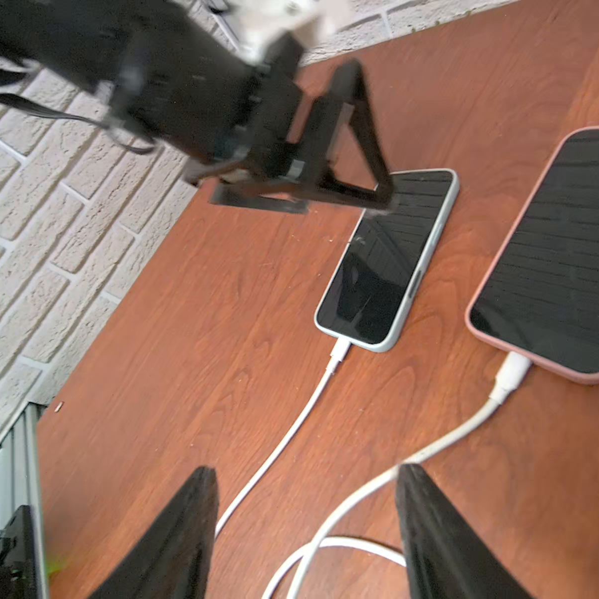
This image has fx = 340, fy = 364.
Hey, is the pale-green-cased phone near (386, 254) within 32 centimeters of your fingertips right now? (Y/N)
Y.
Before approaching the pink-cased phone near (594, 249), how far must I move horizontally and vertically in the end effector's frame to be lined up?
15.8 centimeters right, then 2.5 centimeters up.
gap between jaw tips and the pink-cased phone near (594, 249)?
19.8 centimeters.
